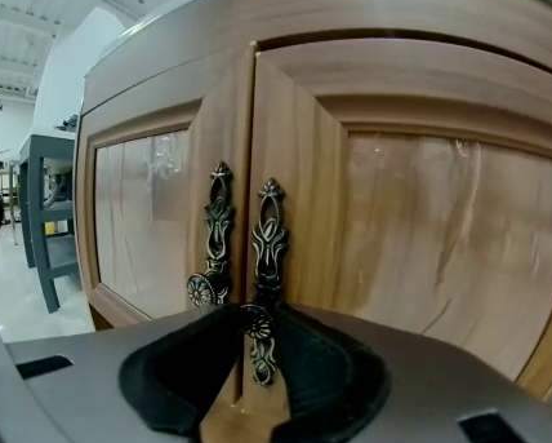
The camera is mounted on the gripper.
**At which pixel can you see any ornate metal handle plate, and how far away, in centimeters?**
(267, 225), 11.2cm

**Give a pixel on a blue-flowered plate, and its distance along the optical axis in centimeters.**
No blue-flowered plate in view, so I can't say.

